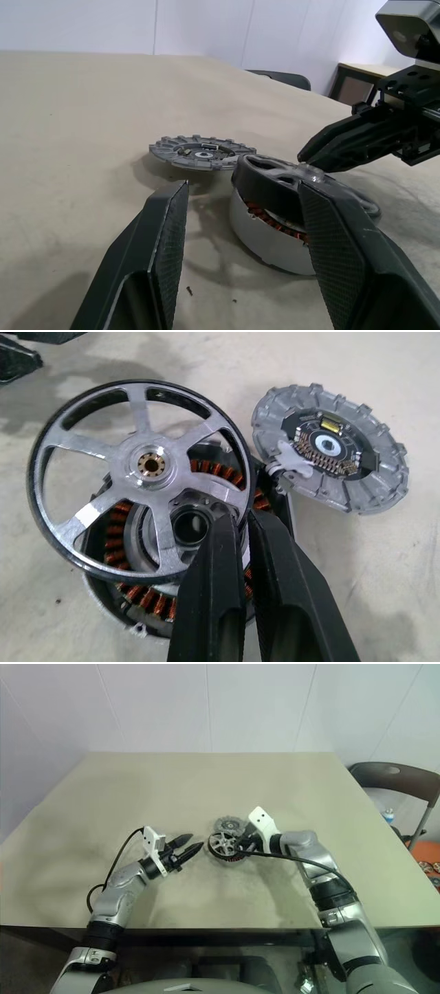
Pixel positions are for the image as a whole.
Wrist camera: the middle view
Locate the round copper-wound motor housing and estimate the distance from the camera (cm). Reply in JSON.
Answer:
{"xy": [138, 607], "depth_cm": 11.2}

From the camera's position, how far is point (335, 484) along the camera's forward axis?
13.2 cm

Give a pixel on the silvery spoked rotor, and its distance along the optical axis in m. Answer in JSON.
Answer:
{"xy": [138, 463], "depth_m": 0.097}

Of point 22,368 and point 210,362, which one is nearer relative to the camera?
point 22,368

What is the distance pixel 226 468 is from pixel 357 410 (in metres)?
0.098

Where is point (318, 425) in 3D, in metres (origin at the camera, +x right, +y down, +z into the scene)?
(0.059, -0.041, 0.158)

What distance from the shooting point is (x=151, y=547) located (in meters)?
0.112

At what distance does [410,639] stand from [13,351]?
9.34 inches

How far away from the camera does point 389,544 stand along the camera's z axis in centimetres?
14.2

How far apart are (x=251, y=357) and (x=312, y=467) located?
12.9cm

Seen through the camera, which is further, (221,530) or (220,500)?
(220,500)

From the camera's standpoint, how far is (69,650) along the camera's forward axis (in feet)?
0.379

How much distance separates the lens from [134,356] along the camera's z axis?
0.693 ft

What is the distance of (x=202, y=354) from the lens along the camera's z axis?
21.5cm

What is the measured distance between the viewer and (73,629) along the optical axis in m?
0.120

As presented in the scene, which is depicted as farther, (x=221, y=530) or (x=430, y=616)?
(x=430, y=616)

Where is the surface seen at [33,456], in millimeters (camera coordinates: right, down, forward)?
(-63, -14, 92)

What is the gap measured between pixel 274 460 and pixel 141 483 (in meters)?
0.065

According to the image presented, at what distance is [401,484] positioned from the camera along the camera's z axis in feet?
0.453
